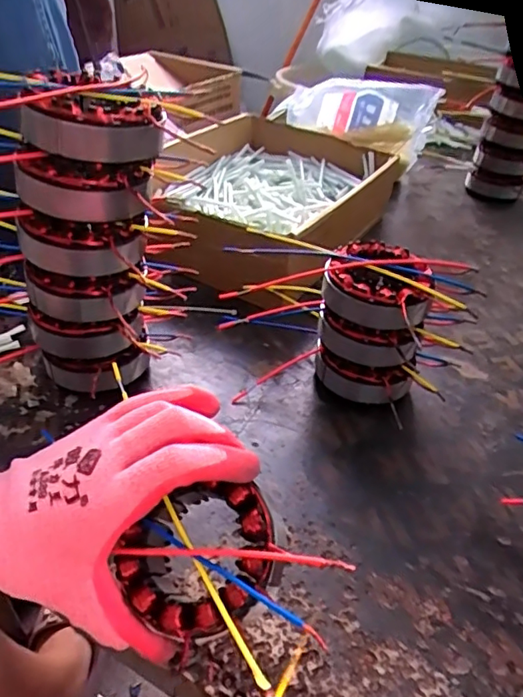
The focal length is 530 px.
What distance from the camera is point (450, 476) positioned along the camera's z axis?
413mm

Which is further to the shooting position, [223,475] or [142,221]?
[142,221]

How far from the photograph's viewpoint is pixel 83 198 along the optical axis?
33.5cm

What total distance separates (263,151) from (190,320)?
0.366 meters

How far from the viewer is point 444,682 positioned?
298 mm

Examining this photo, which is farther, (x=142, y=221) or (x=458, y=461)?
(x=458, y=461)

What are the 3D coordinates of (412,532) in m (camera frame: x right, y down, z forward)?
(0.105, 0.128, 0.371)

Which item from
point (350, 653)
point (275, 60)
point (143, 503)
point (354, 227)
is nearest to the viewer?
point (143, 503)

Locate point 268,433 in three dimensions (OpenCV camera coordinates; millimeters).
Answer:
(6, 69, 432)

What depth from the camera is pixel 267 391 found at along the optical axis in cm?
46.8

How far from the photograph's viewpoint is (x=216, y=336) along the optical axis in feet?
1.699

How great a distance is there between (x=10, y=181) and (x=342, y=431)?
0.307 meters

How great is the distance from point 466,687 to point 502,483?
6.30 inches

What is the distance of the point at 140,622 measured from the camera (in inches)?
10.53

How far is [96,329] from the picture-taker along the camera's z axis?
0.400 meters

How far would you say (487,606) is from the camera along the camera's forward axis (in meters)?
0.334

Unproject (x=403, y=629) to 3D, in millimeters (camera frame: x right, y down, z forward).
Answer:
(85, 168, 320)

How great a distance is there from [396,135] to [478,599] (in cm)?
66.1

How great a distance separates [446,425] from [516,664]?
0.622 feet

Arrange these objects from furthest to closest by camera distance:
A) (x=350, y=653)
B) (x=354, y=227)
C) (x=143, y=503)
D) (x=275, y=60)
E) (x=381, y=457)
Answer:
(x=275, y=60)
(x=354, y=227)
(x=381, y=457)
(x=350, y=653)
(x=143, y=503)

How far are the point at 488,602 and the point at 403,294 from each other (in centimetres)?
21.3

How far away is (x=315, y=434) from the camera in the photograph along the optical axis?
43.8cm

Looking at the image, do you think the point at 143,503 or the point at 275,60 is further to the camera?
the point at 275,60
